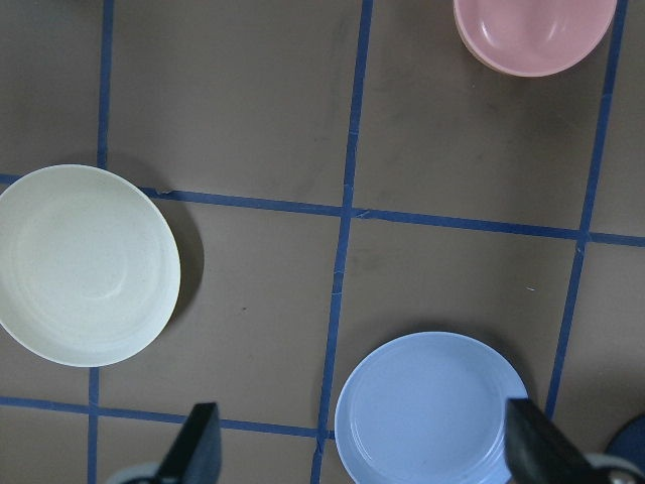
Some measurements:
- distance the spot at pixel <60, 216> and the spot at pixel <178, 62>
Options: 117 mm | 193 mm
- 193 mm
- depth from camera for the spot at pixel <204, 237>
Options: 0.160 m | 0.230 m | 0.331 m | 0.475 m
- 0.475 m
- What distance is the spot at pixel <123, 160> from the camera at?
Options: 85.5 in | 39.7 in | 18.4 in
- 18.4 in
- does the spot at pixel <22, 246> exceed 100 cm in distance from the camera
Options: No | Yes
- No
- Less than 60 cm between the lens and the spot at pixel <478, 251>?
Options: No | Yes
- Yes
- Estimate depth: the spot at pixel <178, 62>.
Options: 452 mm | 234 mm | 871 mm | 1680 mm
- 452 mm
